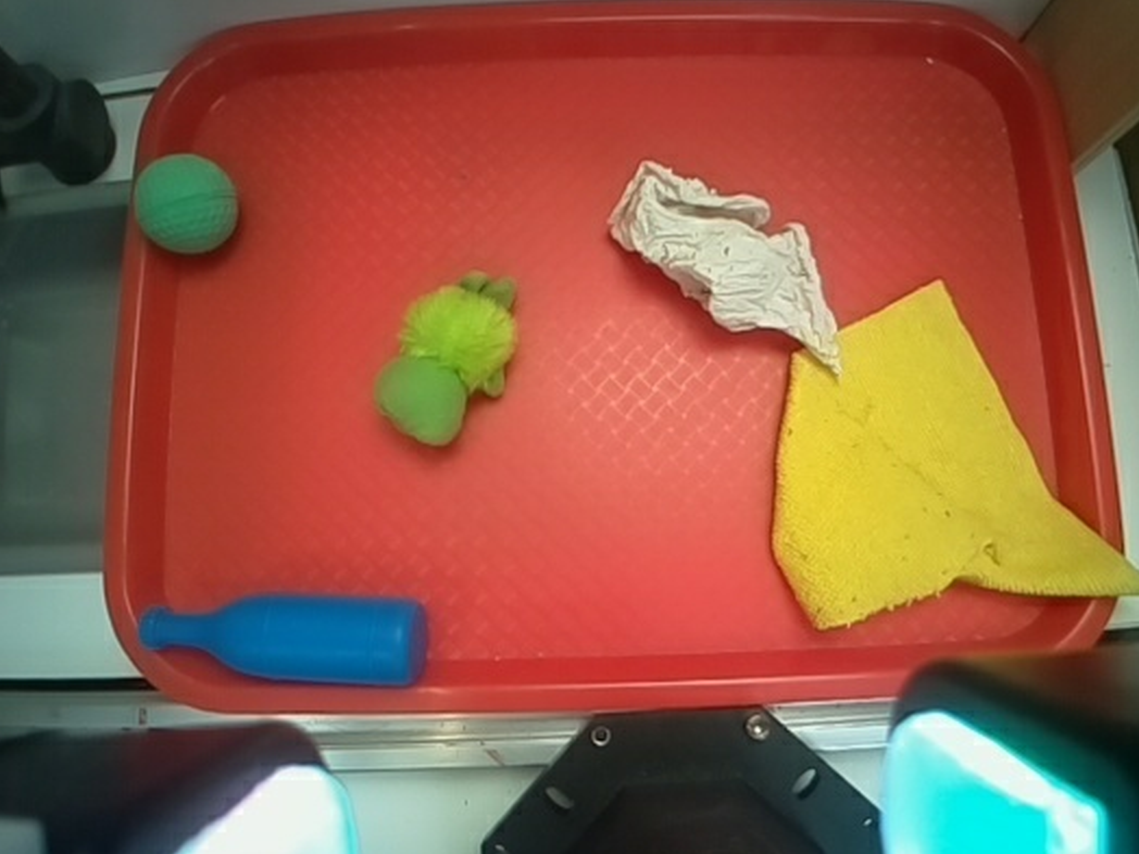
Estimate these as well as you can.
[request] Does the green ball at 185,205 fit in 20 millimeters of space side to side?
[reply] no
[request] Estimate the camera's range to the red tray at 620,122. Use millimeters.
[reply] I'd estimate 300 millimeters.
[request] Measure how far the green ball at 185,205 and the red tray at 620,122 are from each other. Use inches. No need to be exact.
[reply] Close to 7 inches.
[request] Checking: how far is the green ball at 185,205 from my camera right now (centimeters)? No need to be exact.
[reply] Estimated at 27 centimeters.
